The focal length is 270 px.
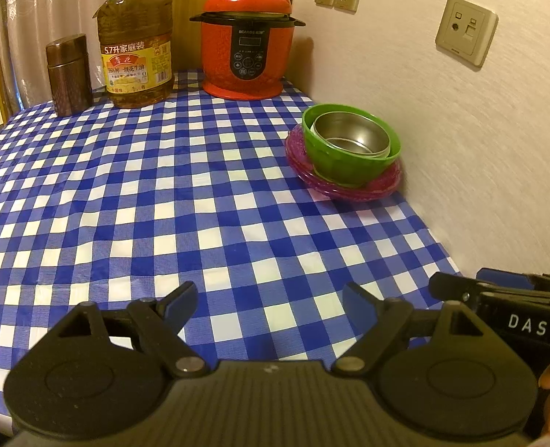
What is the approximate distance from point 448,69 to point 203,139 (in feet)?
1.402

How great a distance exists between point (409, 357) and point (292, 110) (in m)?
0.611

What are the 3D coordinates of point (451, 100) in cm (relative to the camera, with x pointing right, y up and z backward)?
(25.3, 17.4, -30.3)

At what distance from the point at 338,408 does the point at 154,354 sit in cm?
5.1

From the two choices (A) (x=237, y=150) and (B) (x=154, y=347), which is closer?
(B) (x=154, y=347)

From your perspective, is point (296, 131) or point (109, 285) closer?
point (109, 285)

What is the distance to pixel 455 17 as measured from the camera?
23.3 cm

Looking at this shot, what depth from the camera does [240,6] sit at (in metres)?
0.434

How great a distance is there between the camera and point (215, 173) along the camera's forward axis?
0.413 metres

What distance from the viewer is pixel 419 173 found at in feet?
1.303

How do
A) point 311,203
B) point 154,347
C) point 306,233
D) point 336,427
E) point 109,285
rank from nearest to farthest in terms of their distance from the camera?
point 336,427, point 154,347, point 109,285, point 306,233, point 311,203

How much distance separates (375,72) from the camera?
0.431 metres

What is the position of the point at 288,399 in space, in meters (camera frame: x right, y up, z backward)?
(0.003, -0.037, -0.049)

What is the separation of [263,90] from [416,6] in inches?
15.83

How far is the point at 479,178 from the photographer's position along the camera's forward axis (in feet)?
0.957

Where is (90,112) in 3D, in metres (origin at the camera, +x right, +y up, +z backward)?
(-0.450, 0.271, -0.519)

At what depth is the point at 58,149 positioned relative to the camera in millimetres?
413

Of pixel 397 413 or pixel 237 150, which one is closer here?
pixel 397 413

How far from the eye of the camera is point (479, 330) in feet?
0.212

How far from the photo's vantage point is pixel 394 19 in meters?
0.341

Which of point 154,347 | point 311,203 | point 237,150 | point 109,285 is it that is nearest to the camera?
point 154,347

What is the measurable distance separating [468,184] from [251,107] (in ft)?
1.542

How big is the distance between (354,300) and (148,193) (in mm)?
337
